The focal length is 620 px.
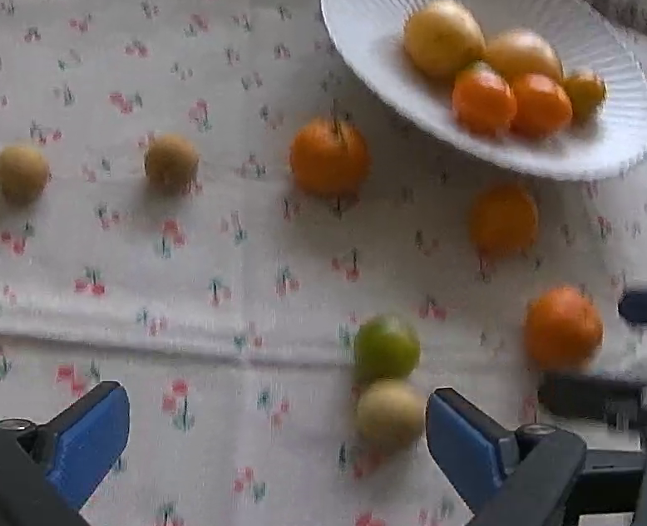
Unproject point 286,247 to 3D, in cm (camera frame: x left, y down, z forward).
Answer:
(1.7, -0.7, 28.6)

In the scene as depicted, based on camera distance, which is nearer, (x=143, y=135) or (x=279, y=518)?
(x=279, y=518)

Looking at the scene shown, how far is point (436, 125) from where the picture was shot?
0.293m

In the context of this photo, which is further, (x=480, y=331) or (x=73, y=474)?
(x=480, y=331)

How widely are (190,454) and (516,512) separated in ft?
0.575

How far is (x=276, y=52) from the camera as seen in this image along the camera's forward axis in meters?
0.356

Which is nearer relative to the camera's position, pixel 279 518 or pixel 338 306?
pixel 279 518

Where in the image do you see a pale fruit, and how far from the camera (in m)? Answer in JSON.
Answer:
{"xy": [390, 415], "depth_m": 0.232}

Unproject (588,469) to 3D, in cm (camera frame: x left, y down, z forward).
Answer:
(-4.2, 3.3, 8.8)

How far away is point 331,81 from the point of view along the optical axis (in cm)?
35.2

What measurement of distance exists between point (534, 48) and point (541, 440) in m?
0.299

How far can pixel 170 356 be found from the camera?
24.6 centimetres

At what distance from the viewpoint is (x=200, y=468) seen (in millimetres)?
225

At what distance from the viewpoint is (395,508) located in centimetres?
23.2

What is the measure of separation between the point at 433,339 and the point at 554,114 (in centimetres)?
14.2

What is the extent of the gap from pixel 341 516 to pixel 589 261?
7.62 inches

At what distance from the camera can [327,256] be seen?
0.947ft

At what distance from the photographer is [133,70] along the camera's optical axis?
0.328m
